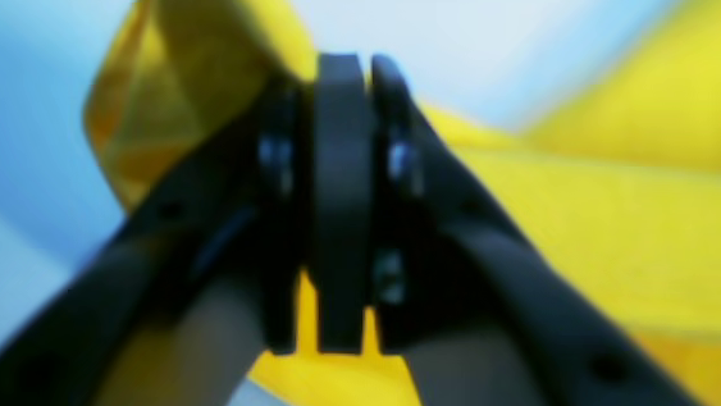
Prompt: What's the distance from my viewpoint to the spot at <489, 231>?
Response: 85 millimetres

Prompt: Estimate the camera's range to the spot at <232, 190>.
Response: 91 millimetres

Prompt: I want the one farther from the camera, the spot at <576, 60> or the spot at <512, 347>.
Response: The spot at <576, 60>

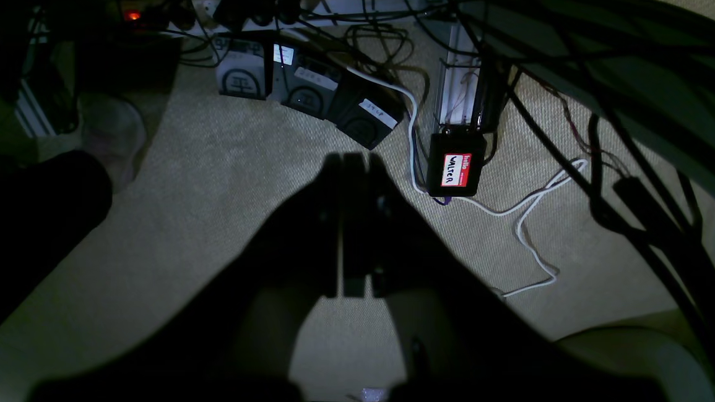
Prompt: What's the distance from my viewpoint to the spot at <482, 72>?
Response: 571 millimetres

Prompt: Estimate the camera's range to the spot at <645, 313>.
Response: 1019 millimetres

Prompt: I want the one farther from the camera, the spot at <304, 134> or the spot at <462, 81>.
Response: The spot at <304, 134>

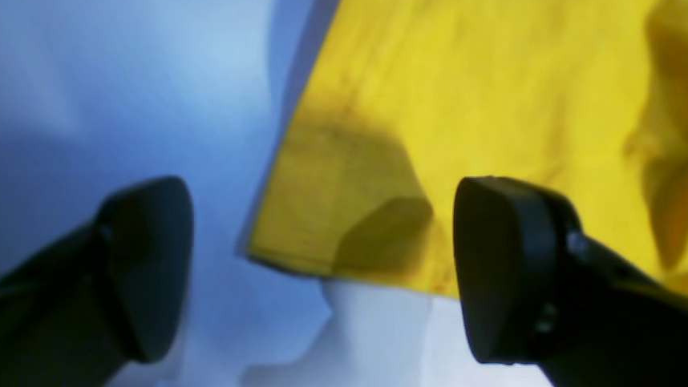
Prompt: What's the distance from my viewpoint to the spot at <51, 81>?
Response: 115 millimetres

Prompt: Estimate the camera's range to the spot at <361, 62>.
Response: 130 millimetres

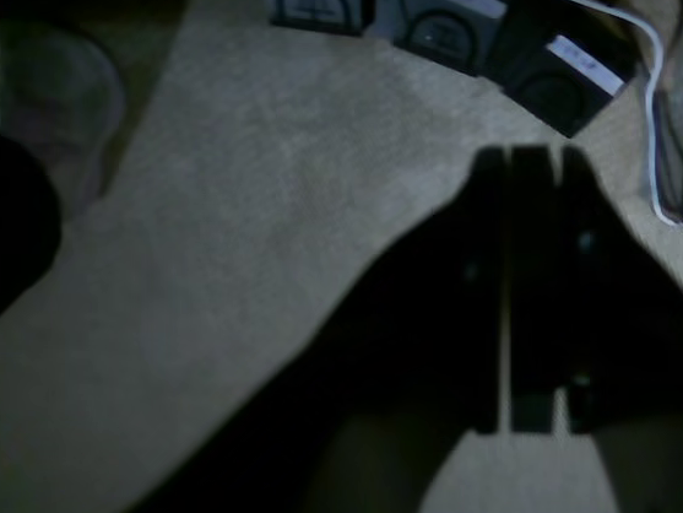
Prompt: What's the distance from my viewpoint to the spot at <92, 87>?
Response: 858 millimetres

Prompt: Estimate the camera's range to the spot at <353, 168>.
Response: 823 millimetres

